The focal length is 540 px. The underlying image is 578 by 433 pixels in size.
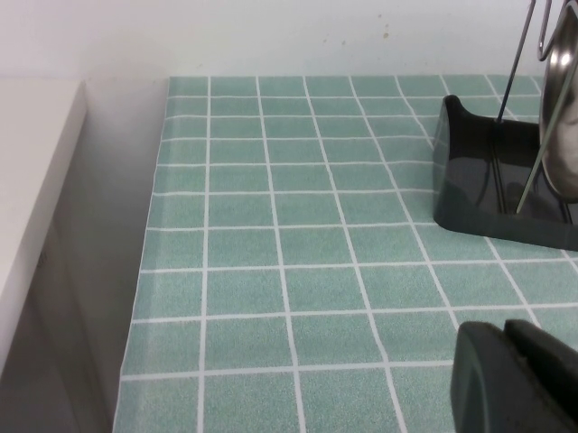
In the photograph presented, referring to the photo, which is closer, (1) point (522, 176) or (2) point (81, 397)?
(1) point (522, 176)

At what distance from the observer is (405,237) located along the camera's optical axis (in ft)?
1.30

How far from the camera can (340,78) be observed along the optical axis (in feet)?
1.99

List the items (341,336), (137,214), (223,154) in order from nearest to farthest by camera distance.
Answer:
1. (341,336)
2. (223,154)
3. (137,214)

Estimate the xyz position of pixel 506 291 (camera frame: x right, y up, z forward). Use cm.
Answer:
(14.5, -4.5, 36.2)

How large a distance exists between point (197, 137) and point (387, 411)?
0.30 m

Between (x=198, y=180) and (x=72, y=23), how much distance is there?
0.756 ft

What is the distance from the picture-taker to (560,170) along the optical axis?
408mm

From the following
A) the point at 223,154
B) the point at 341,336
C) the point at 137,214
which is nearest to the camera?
the point at 341,336

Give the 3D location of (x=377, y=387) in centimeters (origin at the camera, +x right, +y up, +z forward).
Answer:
(4.9, -8.8, 29.6)

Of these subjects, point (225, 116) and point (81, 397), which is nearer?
point (225, 116)

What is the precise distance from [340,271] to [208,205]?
11.6 cm

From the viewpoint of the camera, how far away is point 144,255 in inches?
14.44

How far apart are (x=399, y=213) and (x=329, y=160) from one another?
8.7 centimetres

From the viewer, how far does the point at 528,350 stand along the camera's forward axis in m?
0.10

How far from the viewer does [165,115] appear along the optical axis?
1.700ft

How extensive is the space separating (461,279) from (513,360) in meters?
0.29

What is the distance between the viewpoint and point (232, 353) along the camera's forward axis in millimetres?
307

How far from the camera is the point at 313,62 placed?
1.932ft

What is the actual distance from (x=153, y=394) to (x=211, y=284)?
83 mm

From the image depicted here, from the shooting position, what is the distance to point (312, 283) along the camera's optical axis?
0.35 m

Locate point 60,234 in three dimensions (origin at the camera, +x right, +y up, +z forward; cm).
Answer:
(-27.9, -1.4, 68.3)

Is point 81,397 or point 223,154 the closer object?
point 223,154
